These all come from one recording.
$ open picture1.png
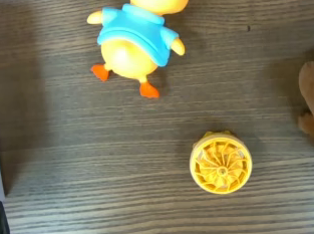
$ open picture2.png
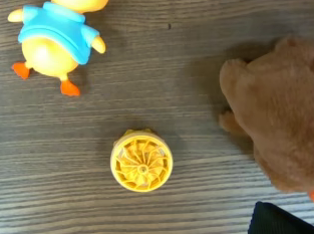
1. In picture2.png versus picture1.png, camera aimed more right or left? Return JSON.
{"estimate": "right"}
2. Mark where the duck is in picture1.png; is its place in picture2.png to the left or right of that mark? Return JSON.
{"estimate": "left"}
